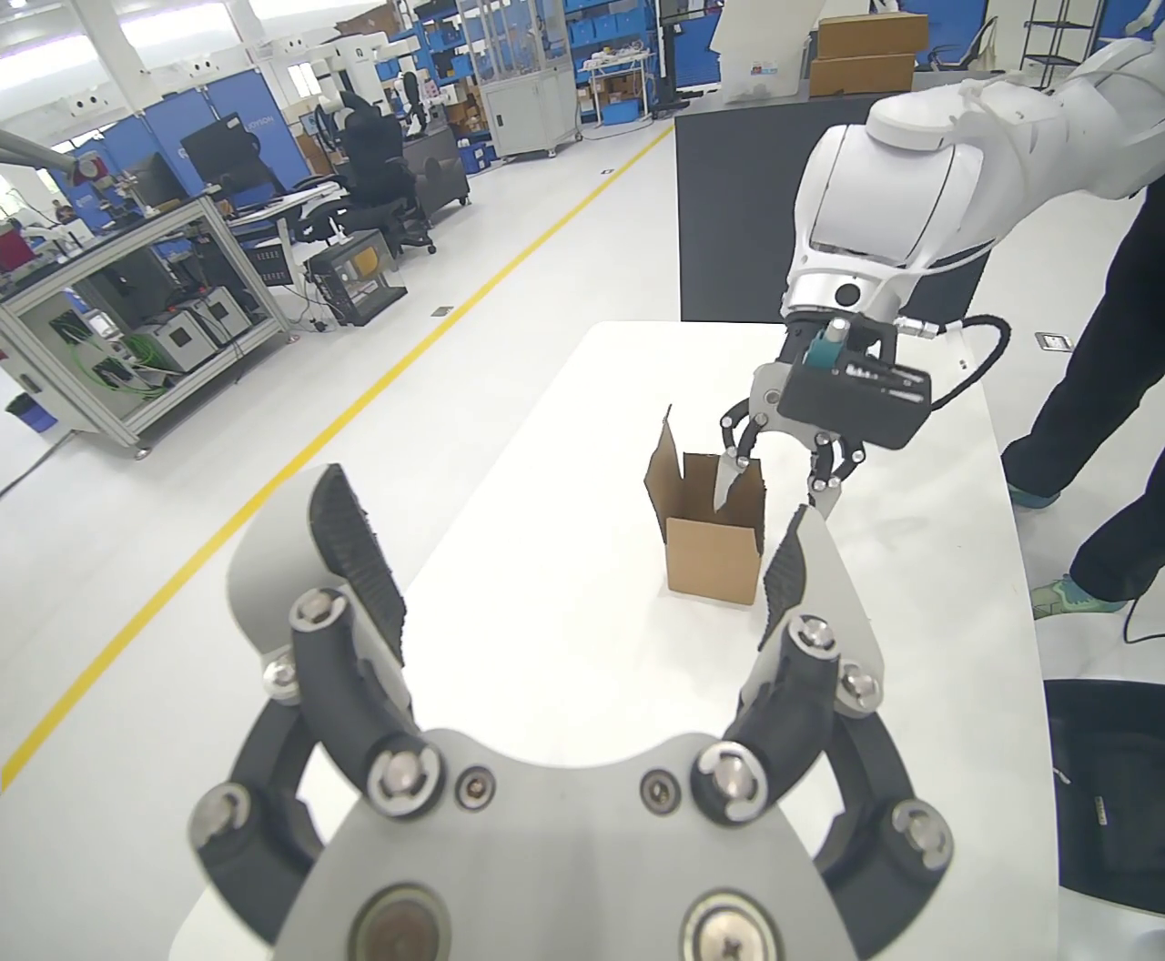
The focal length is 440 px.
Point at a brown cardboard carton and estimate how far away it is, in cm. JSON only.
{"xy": [714, 551], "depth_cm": 37.7}
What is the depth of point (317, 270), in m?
2.59
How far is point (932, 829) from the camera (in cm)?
6.6
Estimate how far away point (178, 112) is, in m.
4.87
